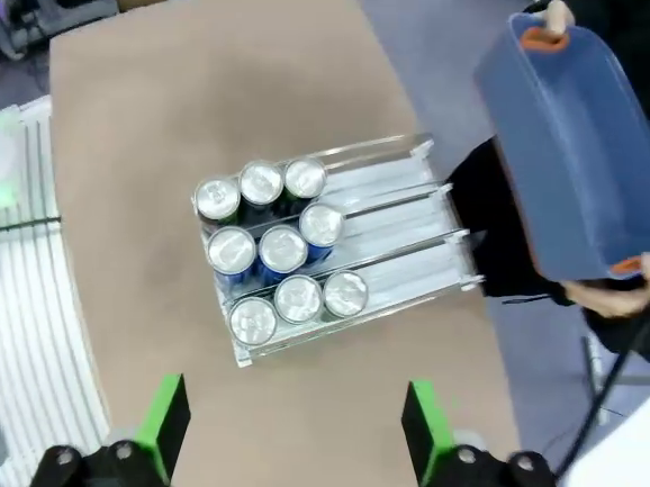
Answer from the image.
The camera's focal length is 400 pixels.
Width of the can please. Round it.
6 centimetres.
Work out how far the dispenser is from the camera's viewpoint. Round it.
60 centimetres.
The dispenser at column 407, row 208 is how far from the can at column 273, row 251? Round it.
28 centimetres.
